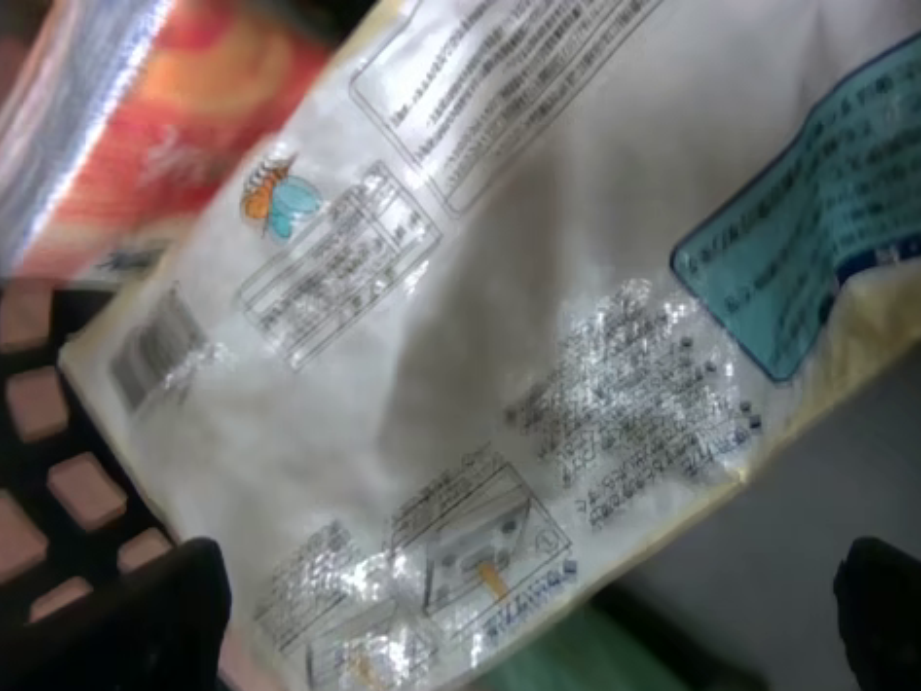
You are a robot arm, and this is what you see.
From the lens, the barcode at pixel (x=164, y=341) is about 13 cm away.
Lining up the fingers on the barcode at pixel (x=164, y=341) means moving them 7 cm left and 2 cm up.
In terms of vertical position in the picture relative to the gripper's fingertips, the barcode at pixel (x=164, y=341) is further up.
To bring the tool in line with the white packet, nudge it left.
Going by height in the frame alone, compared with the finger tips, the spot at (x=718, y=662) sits lower.
